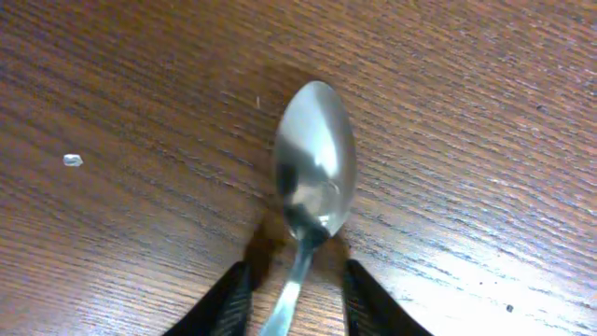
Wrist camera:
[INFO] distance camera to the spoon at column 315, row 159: 3 in
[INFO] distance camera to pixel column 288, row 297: 4 in
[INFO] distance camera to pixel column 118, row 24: 3 in
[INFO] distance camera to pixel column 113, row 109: 3 in
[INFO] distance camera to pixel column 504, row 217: 4 in
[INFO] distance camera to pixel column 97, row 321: 4 in
